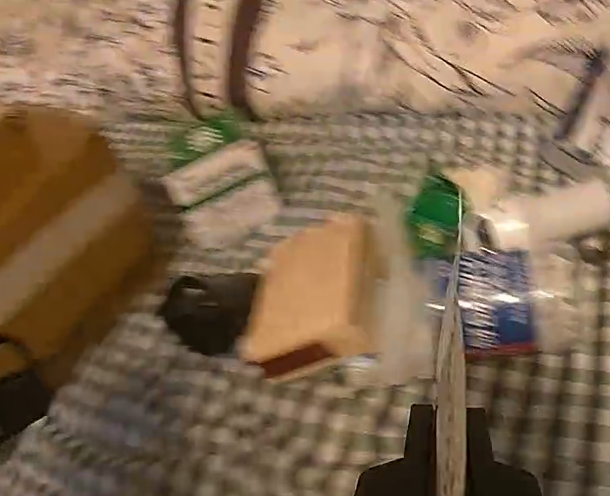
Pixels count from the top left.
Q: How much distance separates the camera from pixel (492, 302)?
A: ~0.265 m
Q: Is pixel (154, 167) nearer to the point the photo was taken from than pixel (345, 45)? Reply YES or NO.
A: NO
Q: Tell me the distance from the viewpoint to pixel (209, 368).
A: ~0.360 m
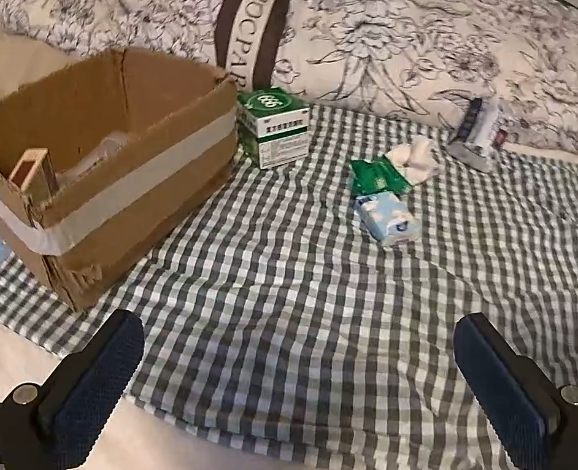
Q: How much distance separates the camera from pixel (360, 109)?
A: ~0.594 m
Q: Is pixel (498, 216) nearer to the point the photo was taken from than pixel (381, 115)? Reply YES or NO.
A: YES
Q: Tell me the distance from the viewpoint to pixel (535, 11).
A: ~0.607 m
